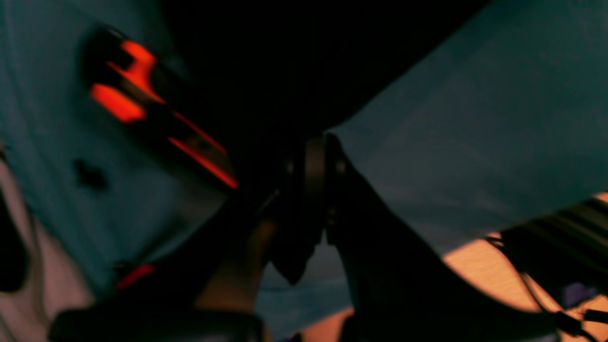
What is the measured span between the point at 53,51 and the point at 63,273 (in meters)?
0.168

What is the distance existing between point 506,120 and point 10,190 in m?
0.343

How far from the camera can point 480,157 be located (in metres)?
0.163

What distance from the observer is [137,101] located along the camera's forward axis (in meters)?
0.149

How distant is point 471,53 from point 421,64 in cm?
2.9

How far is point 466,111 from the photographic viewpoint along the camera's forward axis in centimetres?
15.6

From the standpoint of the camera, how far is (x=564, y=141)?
157 millimetres

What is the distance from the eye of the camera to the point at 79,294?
20.7 cm

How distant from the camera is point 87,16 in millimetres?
152

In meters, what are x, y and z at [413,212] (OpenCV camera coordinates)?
(0.071, 0.026, 0.175)

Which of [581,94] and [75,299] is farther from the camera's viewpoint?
[75,299]

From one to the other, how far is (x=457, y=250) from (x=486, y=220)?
28mm

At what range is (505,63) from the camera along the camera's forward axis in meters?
0.148

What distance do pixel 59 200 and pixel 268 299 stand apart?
0.168 metres

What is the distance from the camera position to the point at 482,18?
143 millimetres

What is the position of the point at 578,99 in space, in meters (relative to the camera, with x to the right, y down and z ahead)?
(0.161, -0.044, 0.151)

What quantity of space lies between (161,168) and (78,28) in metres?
0.096

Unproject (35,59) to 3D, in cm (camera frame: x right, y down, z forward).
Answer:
(-17.3, -7.3, 15.9)

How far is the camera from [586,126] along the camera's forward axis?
0.505ft
